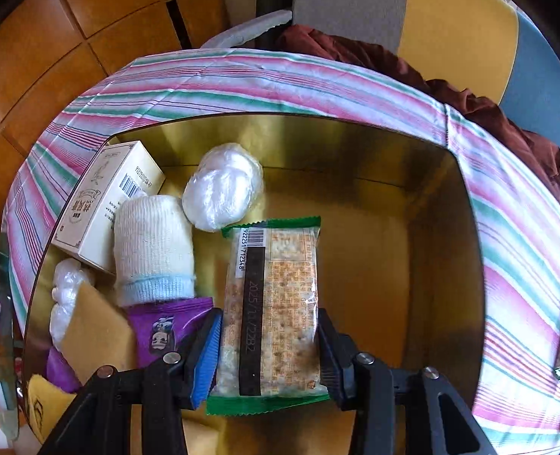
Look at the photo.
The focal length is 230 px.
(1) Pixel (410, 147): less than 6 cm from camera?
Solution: No
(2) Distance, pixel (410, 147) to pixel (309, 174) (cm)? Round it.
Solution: 8 cm
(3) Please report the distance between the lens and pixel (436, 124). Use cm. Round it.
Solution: 20 cm
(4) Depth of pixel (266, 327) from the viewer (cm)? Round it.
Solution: 10 cm
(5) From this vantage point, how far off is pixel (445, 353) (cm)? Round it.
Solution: 9 cm
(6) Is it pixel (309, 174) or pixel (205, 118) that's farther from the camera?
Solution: Pixel (309, 174)
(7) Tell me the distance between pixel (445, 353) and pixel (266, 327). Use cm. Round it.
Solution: 10 cm
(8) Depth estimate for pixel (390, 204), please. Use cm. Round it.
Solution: 16 cm
